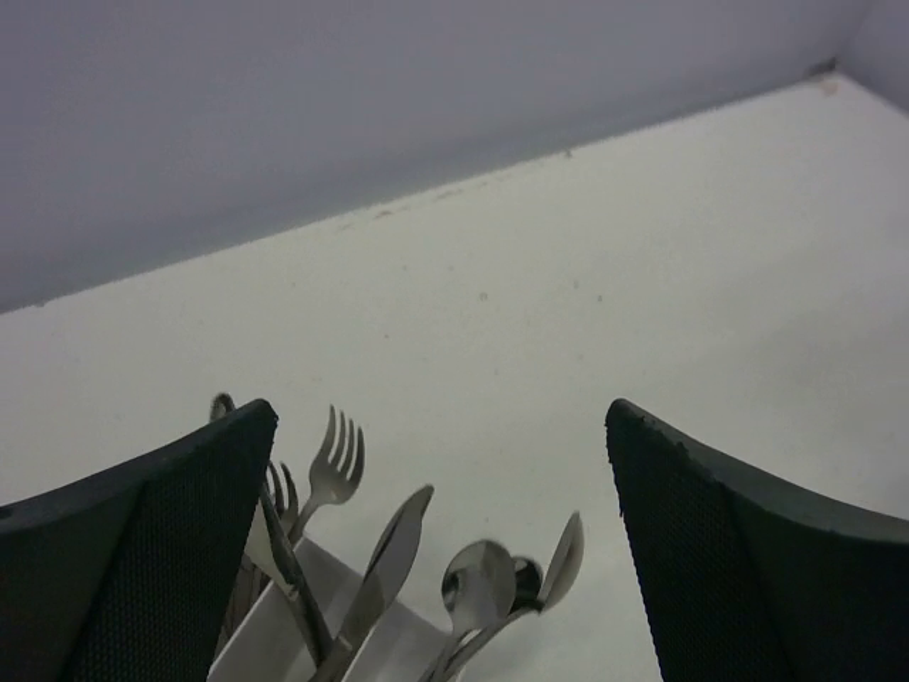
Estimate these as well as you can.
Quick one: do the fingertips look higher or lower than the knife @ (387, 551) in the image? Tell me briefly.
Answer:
In the image, the fingertips appear higher than the knife @ (387, 551).
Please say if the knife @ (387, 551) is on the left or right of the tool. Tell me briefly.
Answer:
Left, judging by the image.
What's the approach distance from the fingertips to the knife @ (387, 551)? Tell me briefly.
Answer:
It's 2 cm.
